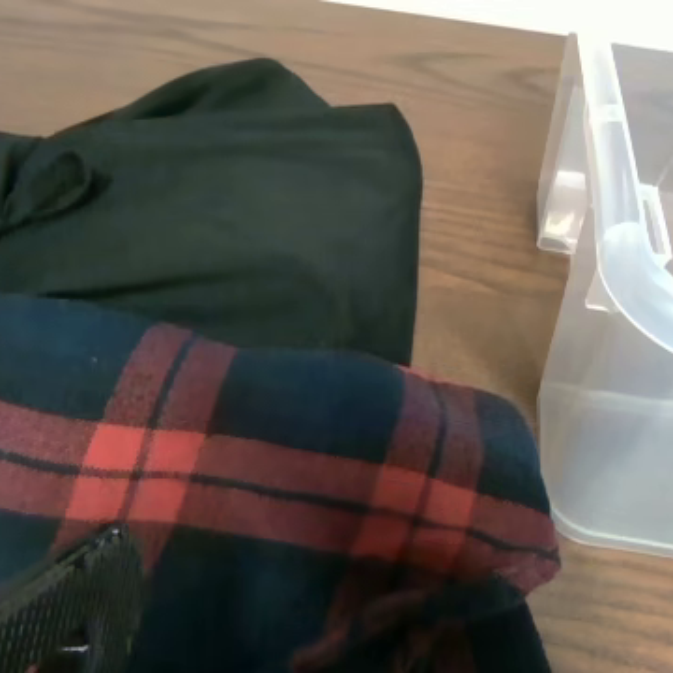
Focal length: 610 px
From the end effector fingertips to the plaid cloth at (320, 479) it is 8.1 centimetres.
Pointing the fingers straight at the black garment at (212, 212) calls for a shift of 8.4 centimetres to the left and 0.9 centimetres up.
The axial distance from the jaws to the black garment at (212, 212) is 17.6 centimetres.
